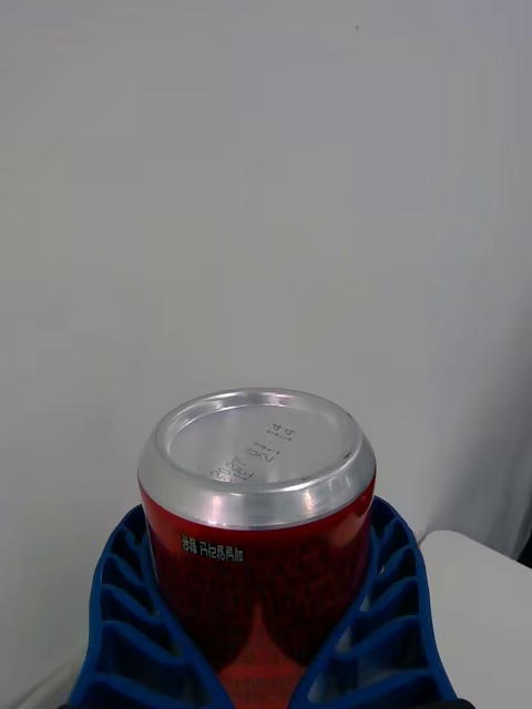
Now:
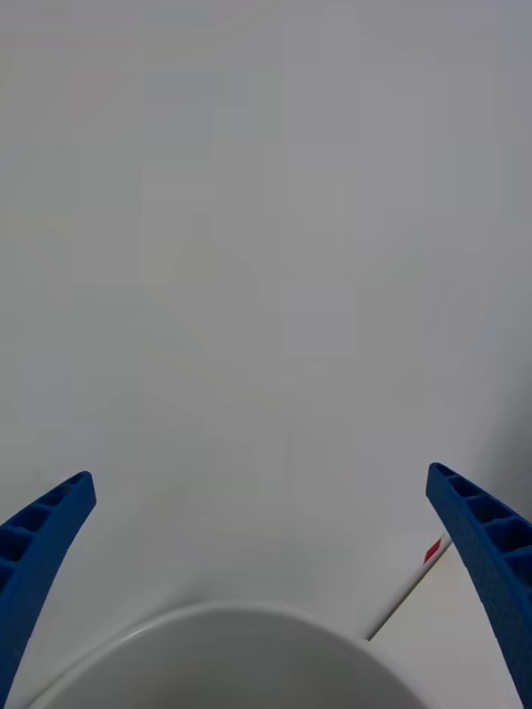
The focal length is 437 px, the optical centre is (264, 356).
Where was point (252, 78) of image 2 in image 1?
[209, 107]
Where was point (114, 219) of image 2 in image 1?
[72, 252]
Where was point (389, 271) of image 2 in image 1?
[355, 284]
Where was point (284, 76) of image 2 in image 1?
[242, 103]
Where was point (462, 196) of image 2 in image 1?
[428, 207]
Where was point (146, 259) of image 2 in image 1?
[107, 288]
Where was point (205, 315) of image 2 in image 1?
[168, 338]
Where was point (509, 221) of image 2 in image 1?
[476, 227]
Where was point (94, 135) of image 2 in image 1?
[49, 173]
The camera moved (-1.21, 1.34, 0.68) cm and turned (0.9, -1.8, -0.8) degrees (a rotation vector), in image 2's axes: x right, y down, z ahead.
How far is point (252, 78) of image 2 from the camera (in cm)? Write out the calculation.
Same point in image 1: (209, 107)
Lens distortion: small
Without the rotation = (209, 107) rotated by (-0.9, 1.8, 0.8) degrees = (227, 116)
Shift in y = 116 - 78 = 38 px
Pixels from centre = 116 - 356 = -240 px
Depth = (focal length · move down - pixels from centre · move ahead) / shift = (437 · 1.34 - (-240) · 0.68) / 38 = (585.58 - (-163.2)) / 38 = 748.78 / 38 = 19.7 cm
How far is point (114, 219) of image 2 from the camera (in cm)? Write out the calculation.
Same point in image 1: (72, 252)
Lens distortion: small
Without the rotation = (72, 252) rotated by (-0.9, 1.8, 0.8) degrees = (90, 258)
Shift in y = 258 - 219 = 39 px
Pixels from centre = 258 - 356 = -98 px
Depth = (focal length · move down - pixels from centre · move ahead) / shift = (437 · 1.34 - (-98) · 0.68) / 39 = (585.58 - (-66.64)) / 39 = 652.22 / 39 = 16.7 cm
